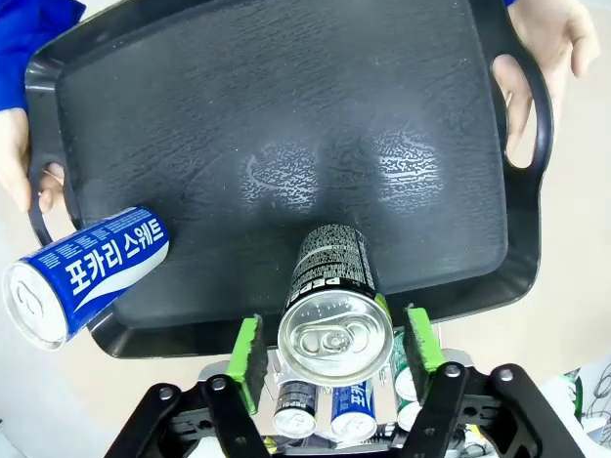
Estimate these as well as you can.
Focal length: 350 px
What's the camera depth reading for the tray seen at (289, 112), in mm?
242 mm
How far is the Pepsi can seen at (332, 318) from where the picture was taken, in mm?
133 mm
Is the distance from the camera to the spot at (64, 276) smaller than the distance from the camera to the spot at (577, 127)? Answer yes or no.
yes
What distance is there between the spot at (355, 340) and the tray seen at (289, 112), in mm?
170 mm
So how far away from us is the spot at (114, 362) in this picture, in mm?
538 mm
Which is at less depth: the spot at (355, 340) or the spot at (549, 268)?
the spot at (355, 340)
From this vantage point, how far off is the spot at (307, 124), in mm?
243 mm
